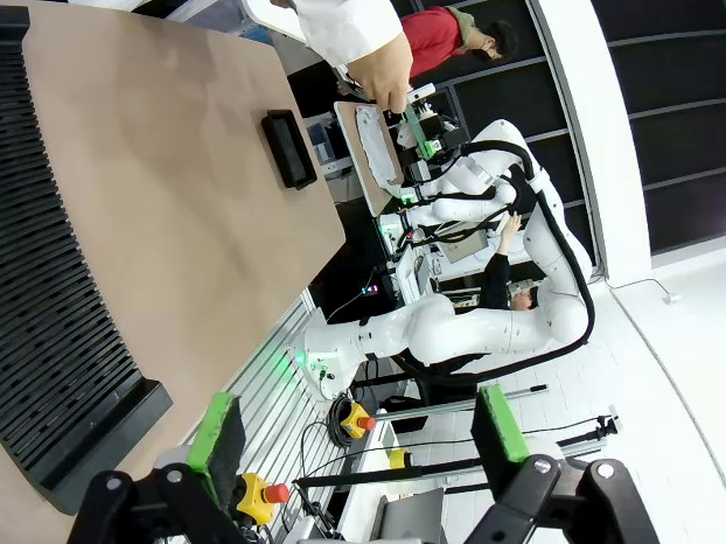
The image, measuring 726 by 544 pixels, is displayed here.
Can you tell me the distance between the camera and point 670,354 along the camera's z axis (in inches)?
120.59

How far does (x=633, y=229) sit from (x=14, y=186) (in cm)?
532.1

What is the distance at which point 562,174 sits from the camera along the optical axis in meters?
4.563

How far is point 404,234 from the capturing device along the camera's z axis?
218.5 centimetres

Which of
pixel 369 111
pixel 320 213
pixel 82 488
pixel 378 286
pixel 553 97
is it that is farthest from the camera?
pixel 553 97

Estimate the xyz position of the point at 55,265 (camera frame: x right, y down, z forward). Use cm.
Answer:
(-29.8, -0.8, 33.5)

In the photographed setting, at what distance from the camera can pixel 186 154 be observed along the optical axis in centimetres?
60.6

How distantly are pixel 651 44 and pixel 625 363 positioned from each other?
139.38 inches

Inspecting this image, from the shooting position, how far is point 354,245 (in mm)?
2165

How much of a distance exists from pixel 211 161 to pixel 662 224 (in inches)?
212.66

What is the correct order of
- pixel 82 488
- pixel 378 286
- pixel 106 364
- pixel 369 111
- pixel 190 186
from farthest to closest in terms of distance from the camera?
pixel 378 286 > pixel 369 111 > pixel 190 186 > pixel 106 364 > pixel 82 488

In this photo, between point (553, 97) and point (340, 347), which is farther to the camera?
point (553, 97)

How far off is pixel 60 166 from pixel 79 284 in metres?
0.142

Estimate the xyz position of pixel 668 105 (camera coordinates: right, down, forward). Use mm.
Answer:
(3548, -1952, 3735)

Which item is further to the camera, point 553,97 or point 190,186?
point 553,97

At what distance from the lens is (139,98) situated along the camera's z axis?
0.521 m

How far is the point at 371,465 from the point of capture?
3.948 ft

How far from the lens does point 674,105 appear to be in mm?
3709

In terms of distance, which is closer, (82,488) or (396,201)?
(82,488)

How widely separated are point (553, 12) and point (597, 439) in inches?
177.66

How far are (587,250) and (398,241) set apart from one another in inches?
148.10

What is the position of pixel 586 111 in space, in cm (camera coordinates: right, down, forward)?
(241.4, -174.3, 390.9)

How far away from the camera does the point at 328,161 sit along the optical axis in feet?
7.043
